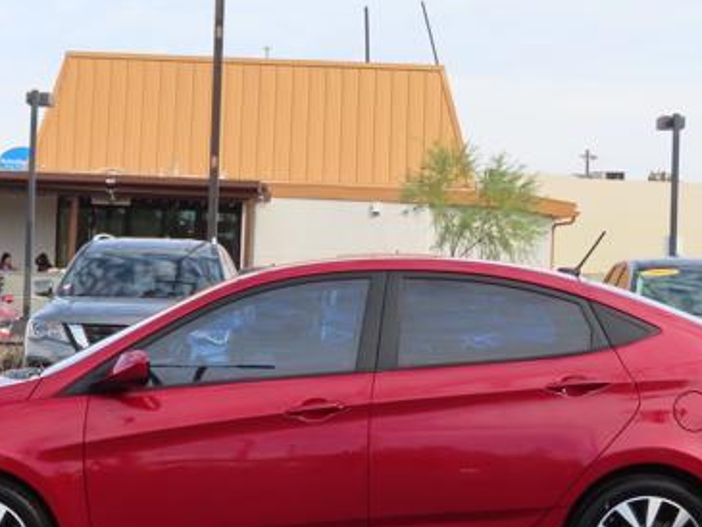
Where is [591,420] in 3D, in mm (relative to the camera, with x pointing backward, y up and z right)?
(-7083, -653, 1001)

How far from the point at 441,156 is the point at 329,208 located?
2798 mm

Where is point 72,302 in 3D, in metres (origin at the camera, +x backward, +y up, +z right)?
(-14.43, -0.34, -2.38)

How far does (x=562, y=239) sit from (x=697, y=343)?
61.1 metres

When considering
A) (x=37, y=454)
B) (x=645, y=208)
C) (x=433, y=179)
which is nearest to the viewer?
(x=37, y=454)

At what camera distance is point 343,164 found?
42841 mm

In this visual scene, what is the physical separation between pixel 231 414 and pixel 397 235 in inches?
1235

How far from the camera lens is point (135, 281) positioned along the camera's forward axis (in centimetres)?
1520

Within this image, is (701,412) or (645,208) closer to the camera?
(701,412)

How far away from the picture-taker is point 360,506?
23.1 feet

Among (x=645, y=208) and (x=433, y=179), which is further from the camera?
(x=645, y=208)

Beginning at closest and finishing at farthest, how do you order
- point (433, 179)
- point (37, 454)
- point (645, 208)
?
1. point (37, 454)
2. point (433, 179)
3. point (645, 208)

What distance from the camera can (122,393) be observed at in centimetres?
706

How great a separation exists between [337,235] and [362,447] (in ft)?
104

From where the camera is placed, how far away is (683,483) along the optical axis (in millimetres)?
7157

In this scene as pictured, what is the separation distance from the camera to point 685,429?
7.11 metres

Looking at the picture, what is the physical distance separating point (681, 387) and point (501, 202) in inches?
1217

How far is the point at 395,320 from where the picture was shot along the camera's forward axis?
7.23 metres

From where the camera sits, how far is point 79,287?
49.5 feet

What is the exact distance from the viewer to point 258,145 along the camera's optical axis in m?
43.2

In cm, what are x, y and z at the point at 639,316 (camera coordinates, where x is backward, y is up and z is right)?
(-733, -23, 124)

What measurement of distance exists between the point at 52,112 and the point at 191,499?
122ft

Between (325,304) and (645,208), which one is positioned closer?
(325,304)
